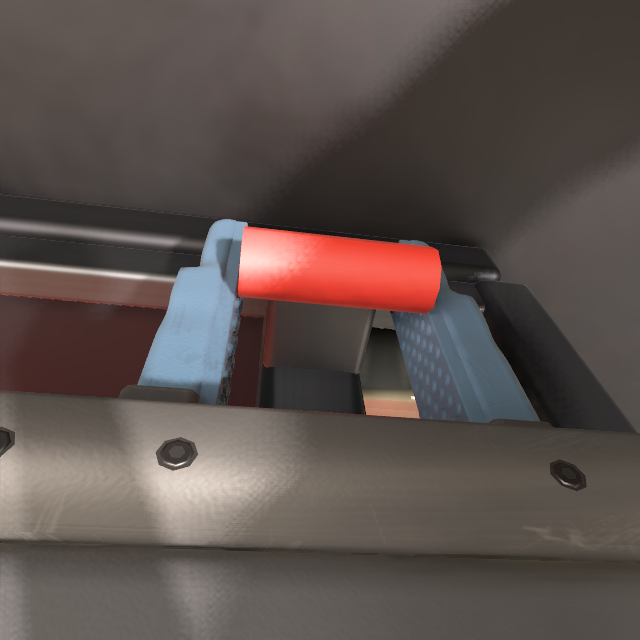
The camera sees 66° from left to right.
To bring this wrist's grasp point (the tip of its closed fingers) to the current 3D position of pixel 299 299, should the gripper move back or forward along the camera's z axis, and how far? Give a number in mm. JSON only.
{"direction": "back", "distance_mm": 40}

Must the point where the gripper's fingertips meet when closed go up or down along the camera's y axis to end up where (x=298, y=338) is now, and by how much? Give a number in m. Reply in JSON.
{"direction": "down", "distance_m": 0.024}

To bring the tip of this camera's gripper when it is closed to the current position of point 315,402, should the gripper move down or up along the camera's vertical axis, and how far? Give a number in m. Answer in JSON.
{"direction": "down", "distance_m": 0.041}

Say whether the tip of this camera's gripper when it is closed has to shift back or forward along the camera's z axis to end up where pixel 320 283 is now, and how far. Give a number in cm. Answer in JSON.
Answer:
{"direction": "back", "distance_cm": 4.5}

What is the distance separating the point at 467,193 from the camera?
0.205 metres

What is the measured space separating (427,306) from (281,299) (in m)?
0.033

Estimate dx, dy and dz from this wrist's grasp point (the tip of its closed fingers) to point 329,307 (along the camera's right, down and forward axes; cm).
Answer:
(0.2, 1.5, -2.0)

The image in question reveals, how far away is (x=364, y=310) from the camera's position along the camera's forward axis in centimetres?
13.3

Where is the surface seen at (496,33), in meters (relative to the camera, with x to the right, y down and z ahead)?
(0.061, -0.100, 0.171)

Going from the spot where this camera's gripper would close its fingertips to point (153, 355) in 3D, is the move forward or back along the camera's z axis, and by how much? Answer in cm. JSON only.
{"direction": "back", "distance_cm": 6.1}

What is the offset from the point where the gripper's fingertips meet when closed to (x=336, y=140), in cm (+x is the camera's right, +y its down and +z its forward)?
(0.6, -5.1, 3.8)

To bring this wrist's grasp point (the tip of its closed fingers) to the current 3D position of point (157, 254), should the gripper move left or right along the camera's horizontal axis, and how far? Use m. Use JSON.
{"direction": "left", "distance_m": 0.060}

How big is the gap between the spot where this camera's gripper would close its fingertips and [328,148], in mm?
62

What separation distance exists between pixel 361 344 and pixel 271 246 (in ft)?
0.155

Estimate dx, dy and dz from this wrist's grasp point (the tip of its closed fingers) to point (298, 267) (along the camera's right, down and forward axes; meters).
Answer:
(-0.005, 0.007, -0.046)

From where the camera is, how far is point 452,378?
0.325 feet

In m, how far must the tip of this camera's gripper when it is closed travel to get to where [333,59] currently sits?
0.077

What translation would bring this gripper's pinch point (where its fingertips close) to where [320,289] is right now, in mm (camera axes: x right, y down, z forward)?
(0, 12, -44)

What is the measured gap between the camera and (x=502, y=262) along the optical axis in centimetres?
22.5

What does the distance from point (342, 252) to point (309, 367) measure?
0.047m
